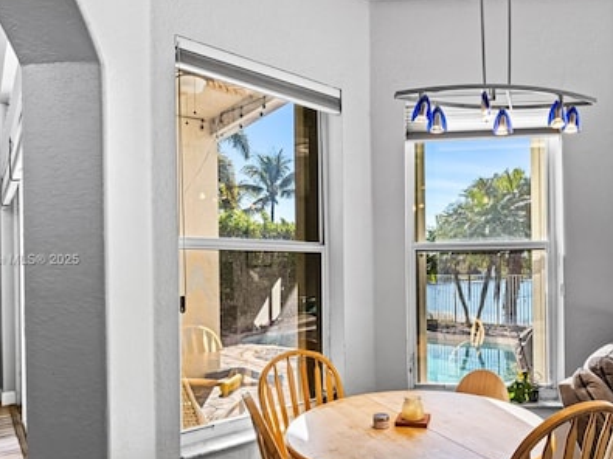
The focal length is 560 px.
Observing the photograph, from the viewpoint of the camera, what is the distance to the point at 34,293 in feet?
6.55

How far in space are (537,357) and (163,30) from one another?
8.30ft

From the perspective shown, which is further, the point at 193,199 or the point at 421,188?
the point at 421,188

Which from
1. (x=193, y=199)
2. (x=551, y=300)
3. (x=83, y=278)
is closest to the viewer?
(x=83, y=278)

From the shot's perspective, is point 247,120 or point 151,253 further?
point 247,120

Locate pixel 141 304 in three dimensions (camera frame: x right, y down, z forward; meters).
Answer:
(-0.59, 0.28, 2.13)

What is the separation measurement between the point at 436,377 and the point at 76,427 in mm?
1989

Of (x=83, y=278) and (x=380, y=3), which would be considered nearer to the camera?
(x=83, y=278)

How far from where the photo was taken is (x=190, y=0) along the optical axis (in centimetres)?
245

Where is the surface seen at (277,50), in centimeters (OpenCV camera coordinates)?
(-13, -85, 278)

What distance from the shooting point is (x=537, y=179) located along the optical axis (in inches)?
124

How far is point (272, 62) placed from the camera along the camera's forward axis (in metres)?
2.75

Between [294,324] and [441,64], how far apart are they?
167 cm

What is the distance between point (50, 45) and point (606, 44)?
273cm

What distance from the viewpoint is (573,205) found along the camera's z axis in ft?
9.93

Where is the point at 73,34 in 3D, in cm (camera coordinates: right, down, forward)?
(-72, -61, 191)

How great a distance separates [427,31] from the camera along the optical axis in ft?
10.5

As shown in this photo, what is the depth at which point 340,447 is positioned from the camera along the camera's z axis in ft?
6.00

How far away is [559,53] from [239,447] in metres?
2.66

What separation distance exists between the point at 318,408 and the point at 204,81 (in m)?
1.53

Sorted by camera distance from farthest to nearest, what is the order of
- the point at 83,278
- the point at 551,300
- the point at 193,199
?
the point at 551,300 > the point at 193,199 > the point at 83,278

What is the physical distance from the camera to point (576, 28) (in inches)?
120

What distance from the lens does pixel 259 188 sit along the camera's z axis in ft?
9.34
